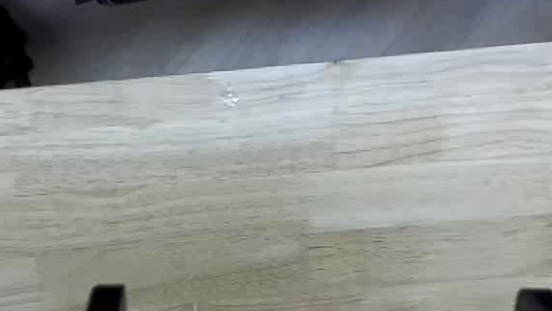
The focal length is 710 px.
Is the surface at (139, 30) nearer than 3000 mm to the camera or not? yes
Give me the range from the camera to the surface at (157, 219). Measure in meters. 0.583 m
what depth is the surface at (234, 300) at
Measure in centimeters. 59.6 cm
